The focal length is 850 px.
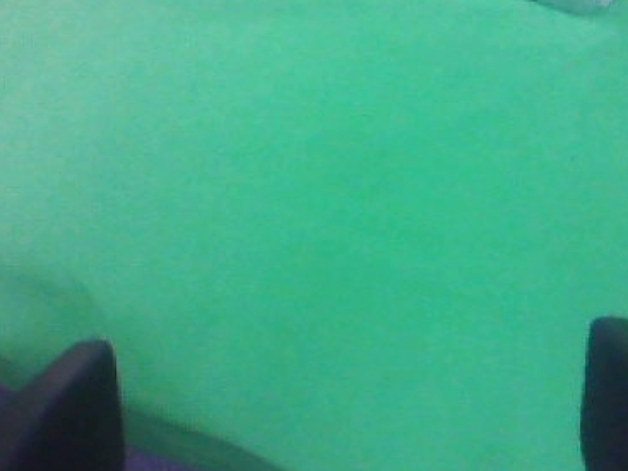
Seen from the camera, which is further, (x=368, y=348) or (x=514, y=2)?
(x=514, y=2)

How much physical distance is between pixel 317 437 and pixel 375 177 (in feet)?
0.362

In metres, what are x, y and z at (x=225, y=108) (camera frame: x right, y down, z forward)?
(-0.040, -0.057, 0.382)

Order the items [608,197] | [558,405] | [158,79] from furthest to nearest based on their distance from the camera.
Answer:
[158,79] > [608,197] > [558,405]

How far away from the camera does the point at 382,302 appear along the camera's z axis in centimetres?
34.7

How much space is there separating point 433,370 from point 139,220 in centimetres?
13.7

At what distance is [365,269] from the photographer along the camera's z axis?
1.157 ft

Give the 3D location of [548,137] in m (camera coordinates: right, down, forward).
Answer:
(0.103, -0.043, 0.370)

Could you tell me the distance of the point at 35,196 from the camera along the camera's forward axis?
372 mm

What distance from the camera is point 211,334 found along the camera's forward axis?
34.6 cm

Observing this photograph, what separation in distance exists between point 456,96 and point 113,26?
0.538 ft

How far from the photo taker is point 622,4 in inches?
15.51

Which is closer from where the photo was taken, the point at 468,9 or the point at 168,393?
the point at 168,393

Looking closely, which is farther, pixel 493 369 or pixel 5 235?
pixel 5 235

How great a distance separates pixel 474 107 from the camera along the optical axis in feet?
1.238

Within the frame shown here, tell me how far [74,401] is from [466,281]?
0.261 m

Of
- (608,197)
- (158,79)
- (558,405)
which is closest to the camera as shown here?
(558,405)

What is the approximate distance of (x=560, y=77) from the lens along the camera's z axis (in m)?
0.381

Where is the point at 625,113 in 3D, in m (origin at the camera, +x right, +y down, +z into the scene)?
(0.138, -0.054, 0.373)

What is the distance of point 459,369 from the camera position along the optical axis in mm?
336

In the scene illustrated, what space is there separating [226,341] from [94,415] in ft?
0.767

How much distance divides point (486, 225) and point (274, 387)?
10.9 centimetres

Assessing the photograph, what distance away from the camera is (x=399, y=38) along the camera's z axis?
0.392m
